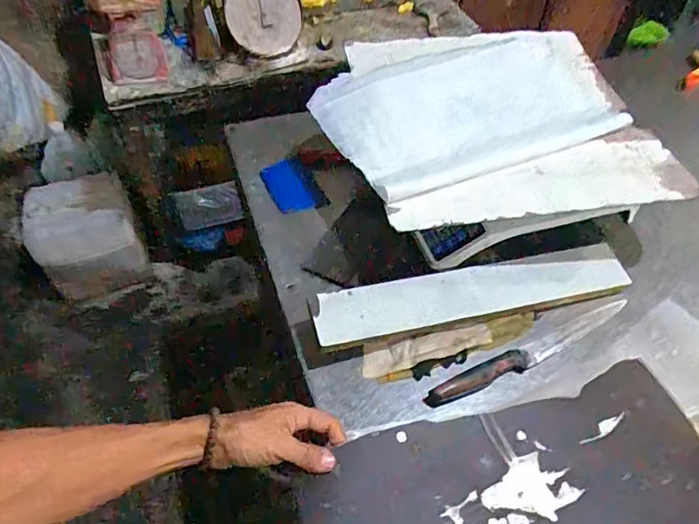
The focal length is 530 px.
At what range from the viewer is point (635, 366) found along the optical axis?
1.892ft

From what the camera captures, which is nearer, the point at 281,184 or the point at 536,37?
the point at 281,184

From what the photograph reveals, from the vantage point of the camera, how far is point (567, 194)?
660 millimetres

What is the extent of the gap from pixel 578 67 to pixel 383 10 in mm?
632

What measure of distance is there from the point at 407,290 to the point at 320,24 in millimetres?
915

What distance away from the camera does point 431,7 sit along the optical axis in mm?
1310

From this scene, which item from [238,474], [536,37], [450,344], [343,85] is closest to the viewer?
[238,474]

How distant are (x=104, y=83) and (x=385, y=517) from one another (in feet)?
3.376

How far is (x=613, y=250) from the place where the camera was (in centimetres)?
73.8

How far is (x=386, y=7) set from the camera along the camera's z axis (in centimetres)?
131.9

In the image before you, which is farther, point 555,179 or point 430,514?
point 555,179

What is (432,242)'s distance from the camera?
2.145ft

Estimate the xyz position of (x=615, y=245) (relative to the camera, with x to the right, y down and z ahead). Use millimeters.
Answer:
(382, -24, 755)

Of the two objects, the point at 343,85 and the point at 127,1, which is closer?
the point at 343,85

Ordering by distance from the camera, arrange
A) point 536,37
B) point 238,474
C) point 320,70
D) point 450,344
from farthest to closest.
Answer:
point 320,70 → point 536,37 → point 450,344 → point 238,474

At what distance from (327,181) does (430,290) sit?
0.711 ft

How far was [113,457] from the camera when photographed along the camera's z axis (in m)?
0.422

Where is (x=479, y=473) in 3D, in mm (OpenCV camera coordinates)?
(124, 202, 502)

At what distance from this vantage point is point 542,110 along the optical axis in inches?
29.83

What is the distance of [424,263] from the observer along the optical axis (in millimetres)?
685

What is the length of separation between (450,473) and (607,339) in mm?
305

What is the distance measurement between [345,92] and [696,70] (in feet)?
2.397

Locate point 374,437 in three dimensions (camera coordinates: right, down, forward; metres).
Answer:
(0.024, 0.170, 0.511)
